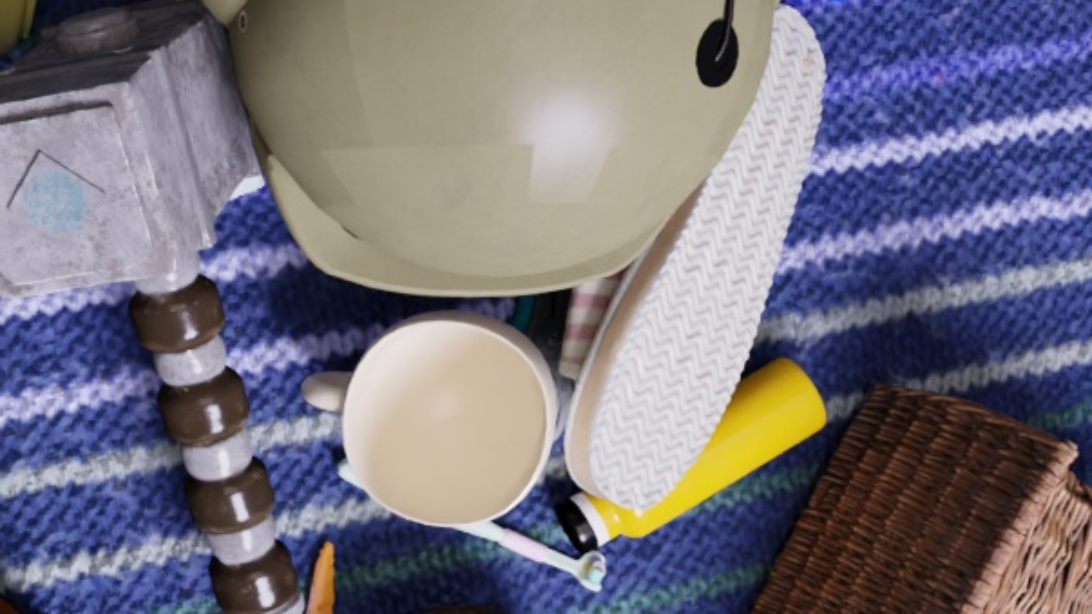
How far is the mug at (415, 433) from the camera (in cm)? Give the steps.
Opposite edges: (308, 402), (558, 402)
Real span ~ 11.9 cm
Apparent span = 558 - 308 = 250 px
Focal length ~ 1660 px
Distance = focal length * real span / apparent span = 1660 * 11.9 / 250 = 79.0 cm
